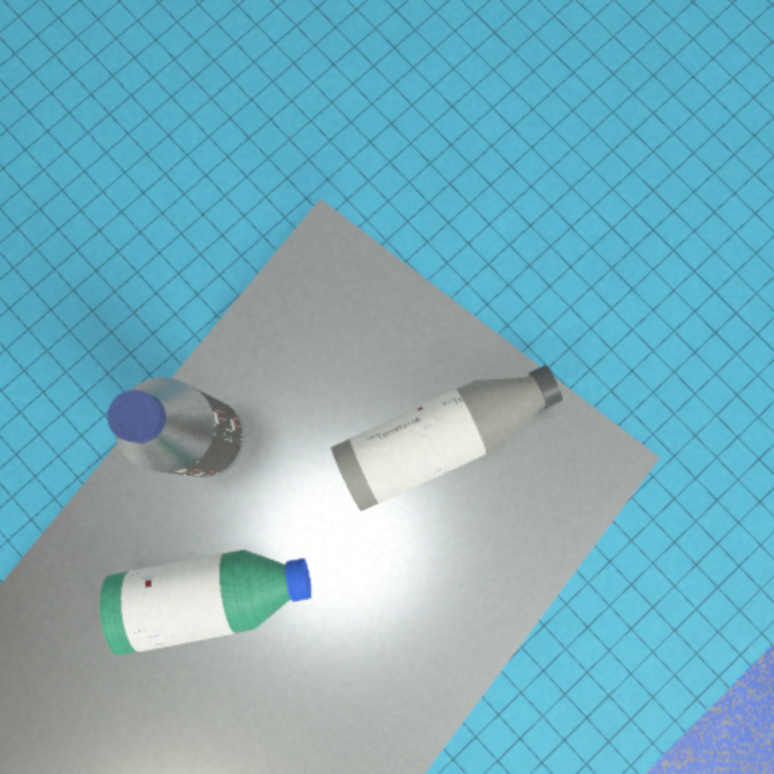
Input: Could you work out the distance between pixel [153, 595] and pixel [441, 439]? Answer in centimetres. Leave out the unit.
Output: 23
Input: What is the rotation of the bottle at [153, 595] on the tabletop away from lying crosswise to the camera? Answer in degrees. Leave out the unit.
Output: 10
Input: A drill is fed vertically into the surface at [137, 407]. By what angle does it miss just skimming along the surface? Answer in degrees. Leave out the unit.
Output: 90
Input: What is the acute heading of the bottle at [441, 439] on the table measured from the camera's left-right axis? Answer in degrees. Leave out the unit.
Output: 25
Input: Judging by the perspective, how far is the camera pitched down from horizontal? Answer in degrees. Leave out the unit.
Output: 82
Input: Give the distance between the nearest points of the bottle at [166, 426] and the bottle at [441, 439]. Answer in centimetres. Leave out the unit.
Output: 7
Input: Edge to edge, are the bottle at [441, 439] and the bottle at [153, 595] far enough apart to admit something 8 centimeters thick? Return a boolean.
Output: False
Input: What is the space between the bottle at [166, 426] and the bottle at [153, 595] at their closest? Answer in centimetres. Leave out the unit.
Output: 6
